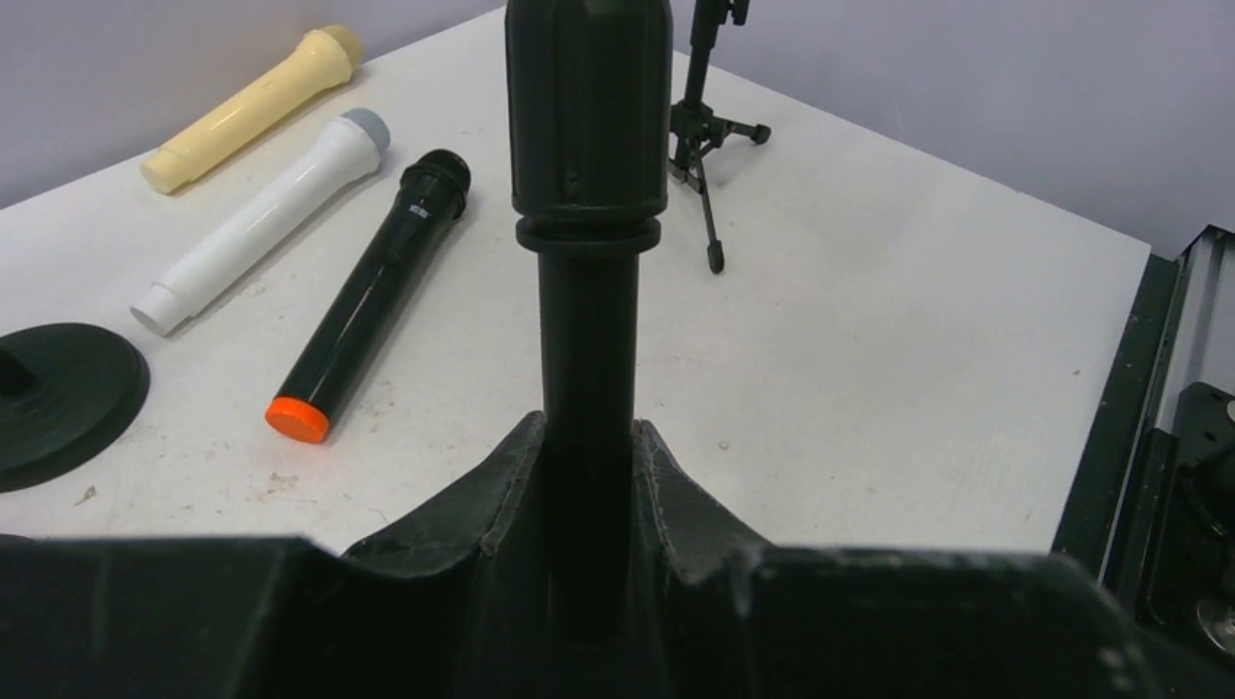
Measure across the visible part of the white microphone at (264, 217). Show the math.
Real span: about 23.1 cm
Endpoints: (139, 318), (384, 121)
Span in the image = sqrt((384 - 139)^2 + (318 - 121)^2) = 314 px
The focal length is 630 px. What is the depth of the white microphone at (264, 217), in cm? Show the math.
Depth = focal length * real span / span in the image = 630 * 23.1 / 314 = 46.3 cm
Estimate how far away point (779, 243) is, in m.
0.497
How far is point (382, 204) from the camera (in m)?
0.497
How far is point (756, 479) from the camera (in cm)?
36.2
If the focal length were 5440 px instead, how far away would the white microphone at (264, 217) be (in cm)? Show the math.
Depth = focal length * real span / span in the image = 5440 * 23.1 / 314 = 400.2 cm
